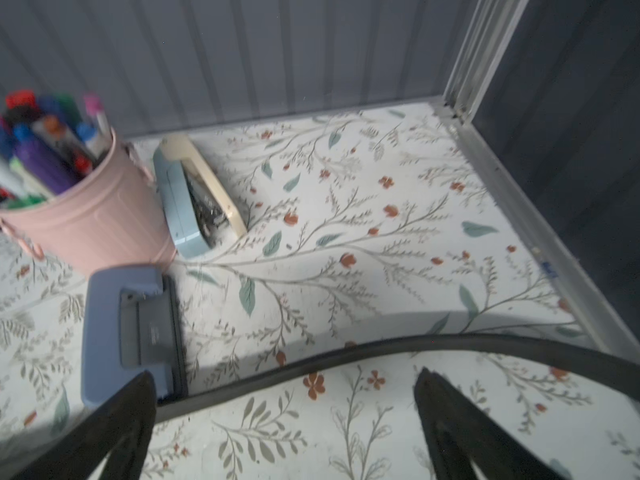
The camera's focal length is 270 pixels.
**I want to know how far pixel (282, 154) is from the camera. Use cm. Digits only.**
35.5

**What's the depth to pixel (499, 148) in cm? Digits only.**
41.4

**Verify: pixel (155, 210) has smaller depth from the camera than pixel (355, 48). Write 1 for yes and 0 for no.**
1

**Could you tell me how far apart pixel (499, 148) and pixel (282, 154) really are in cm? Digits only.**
31.2

